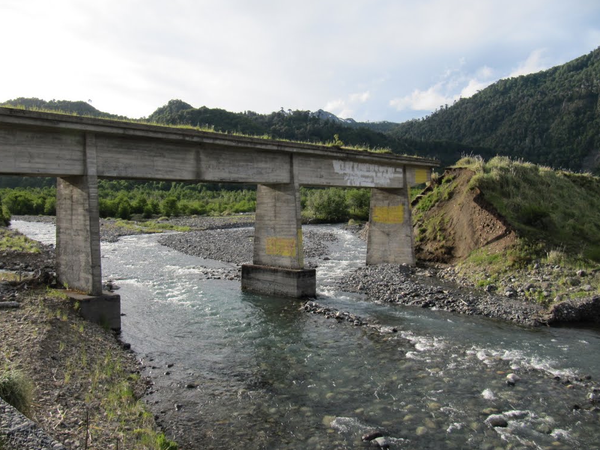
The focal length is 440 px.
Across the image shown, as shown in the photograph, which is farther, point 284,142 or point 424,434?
point 284,142

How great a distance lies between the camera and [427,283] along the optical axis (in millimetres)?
23102

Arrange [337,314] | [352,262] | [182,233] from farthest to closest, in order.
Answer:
[182,233], [352,262], [337,314]

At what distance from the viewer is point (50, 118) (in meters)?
13.7

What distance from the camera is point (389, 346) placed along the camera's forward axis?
1371cm

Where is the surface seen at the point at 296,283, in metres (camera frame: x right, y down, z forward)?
(-0.16, 2.65, 20.22)

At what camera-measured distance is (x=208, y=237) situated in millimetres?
45913

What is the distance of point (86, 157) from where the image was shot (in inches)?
582

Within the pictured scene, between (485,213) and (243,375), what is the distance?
20.0 meters

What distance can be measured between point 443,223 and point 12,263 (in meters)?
25.2

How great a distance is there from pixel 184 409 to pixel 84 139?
984cm

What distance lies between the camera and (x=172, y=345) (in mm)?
13789

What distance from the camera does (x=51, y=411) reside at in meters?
7.56

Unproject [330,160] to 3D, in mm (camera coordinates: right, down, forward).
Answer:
(1623, -3464, 23986)

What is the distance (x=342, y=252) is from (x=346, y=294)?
15262 mm

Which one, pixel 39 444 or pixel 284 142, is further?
pixel 284 142

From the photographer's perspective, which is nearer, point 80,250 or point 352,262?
point 80,250

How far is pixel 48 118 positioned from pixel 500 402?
1466 centimetres

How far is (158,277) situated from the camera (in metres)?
25.3

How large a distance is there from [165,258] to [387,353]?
23.5 meters

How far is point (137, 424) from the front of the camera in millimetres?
8117

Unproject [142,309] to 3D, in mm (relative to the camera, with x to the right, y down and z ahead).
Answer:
(-6456, 3453, 18253)

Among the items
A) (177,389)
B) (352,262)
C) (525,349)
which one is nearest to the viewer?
(177,389)
